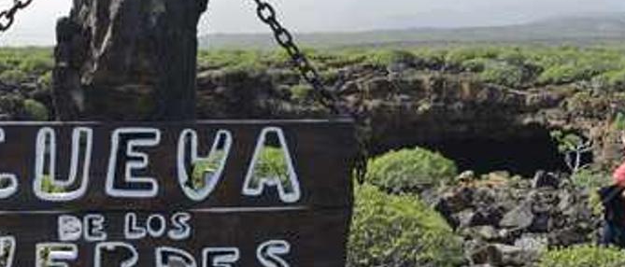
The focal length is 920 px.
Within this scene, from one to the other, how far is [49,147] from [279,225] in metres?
1.01

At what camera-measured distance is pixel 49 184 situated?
516cm

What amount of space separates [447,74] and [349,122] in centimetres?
2577

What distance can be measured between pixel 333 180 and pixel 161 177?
2.39ft

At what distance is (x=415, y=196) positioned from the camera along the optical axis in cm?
1087

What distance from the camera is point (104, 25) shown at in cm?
391

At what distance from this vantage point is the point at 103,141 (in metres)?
3.63

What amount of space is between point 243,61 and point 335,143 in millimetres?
29546

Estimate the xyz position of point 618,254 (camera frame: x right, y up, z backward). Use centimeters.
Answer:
(229, -91, -710)

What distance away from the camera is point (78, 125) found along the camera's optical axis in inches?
142

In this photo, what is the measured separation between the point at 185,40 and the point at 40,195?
3.19ft

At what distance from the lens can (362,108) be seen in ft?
76.9

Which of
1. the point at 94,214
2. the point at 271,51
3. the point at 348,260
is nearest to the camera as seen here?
the point at 94,214

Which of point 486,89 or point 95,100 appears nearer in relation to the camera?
point 95,100

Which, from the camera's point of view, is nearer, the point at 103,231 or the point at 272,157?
the point at 103,231

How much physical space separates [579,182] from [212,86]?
1328cm

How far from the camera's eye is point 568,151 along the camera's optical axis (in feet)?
54.7

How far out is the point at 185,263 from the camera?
3811 millimetres

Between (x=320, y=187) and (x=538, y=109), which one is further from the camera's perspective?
(x=538, y=109)

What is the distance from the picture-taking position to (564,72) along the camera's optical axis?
2918 cm

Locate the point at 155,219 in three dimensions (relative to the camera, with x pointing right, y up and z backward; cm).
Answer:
(-65, -36, -375)

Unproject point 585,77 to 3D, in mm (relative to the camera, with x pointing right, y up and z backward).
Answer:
(8253, 1710, -28838)

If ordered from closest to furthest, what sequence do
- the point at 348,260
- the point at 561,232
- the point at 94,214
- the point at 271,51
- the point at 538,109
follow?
the point at 94,214, the point at 348,260, the point at 561,232, the point at 538,109, the point at 271,51
